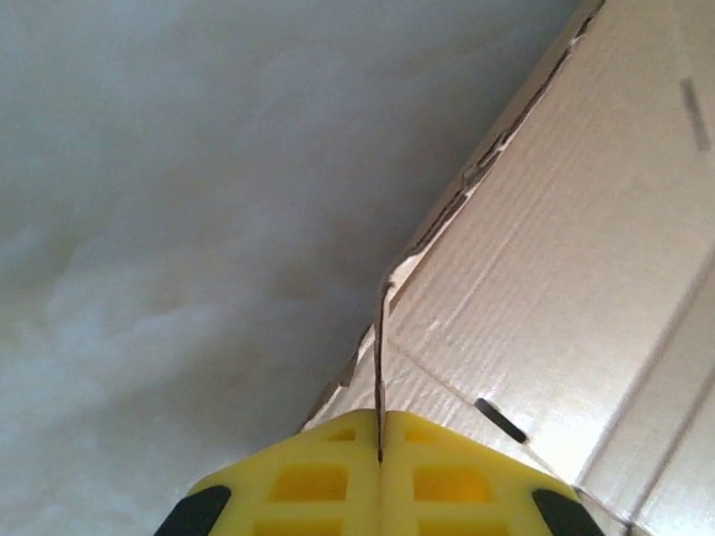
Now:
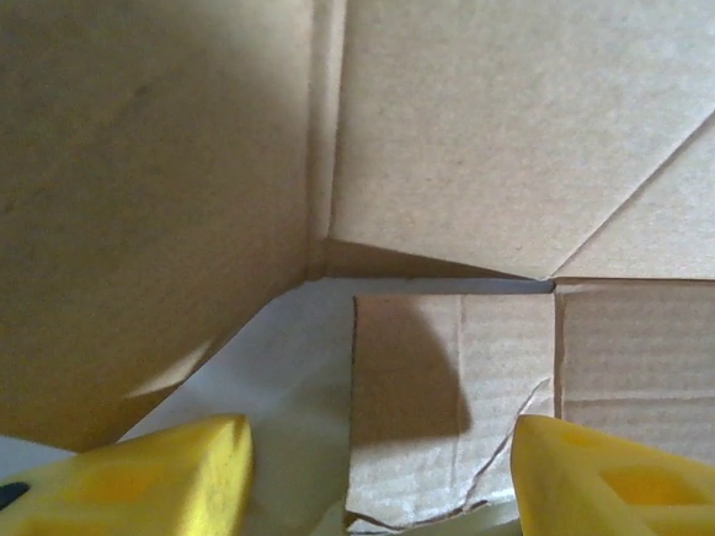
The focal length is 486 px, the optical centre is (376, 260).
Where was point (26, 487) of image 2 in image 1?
on the gripper
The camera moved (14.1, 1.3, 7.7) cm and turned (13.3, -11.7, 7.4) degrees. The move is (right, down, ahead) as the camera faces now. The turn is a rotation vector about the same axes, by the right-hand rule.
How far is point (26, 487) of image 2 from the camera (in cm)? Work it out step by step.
In image 1: it moves with the camera, so can't triangulate
Depth: about 6.4 cm
